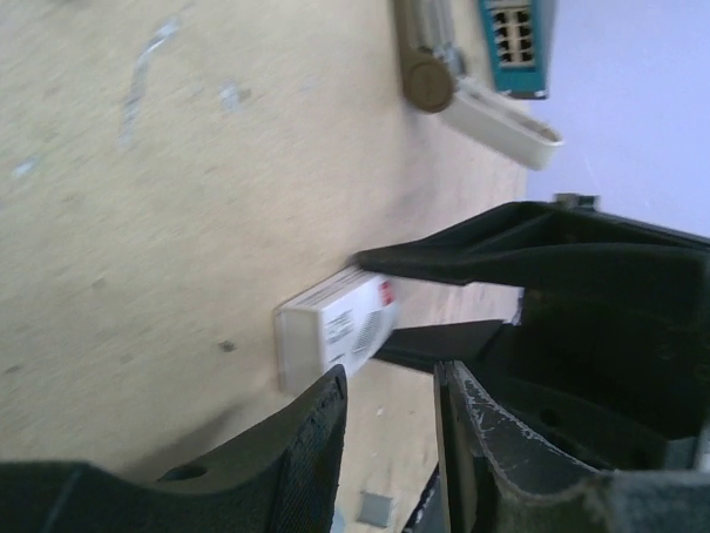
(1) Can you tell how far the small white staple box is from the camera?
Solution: 15.9cm
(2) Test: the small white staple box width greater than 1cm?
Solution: Yep
